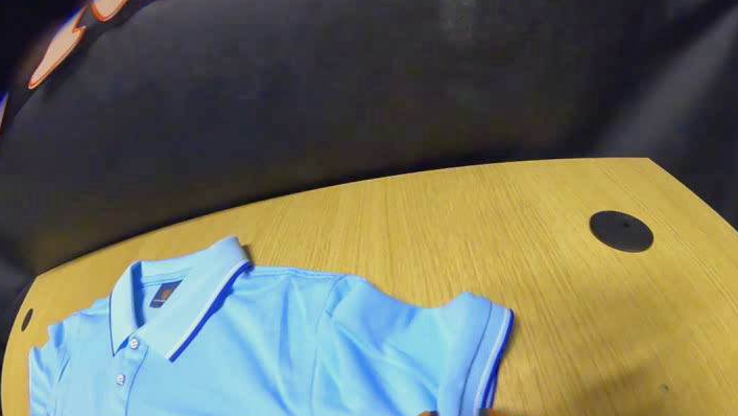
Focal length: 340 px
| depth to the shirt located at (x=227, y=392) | 16 centimetres |
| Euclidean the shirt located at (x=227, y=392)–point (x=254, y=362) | 3 centimetres |
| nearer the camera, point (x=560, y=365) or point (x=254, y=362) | point (x=560, y=365) |
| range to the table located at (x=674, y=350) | 11 centimetres |
